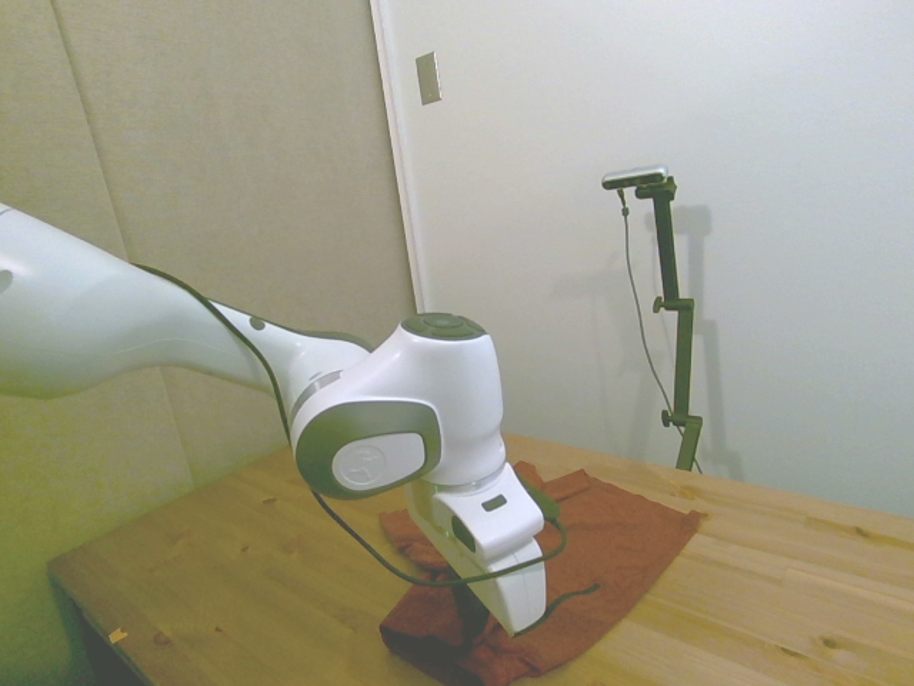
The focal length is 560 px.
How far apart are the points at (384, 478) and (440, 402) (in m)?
0.070
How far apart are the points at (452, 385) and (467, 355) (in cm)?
2.6
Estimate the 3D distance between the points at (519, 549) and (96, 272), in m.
0.362
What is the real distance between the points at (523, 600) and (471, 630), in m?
0.146
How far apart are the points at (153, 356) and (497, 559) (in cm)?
30.9
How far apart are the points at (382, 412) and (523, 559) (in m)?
0.170
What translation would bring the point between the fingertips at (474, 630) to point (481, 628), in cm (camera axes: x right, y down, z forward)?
0.7, -0.7, -0.8
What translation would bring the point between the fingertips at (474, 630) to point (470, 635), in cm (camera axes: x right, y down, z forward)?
-0.5, -0.3, -1.5
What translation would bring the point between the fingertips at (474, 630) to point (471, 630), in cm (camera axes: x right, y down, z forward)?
-0.3, -0.9, -1.7
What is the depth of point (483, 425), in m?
0.452
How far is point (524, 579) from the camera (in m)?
0.451
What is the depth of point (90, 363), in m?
0.344
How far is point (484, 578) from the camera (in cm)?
47.7
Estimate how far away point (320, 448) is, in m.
0.402
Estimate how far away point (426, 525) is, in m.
0.571
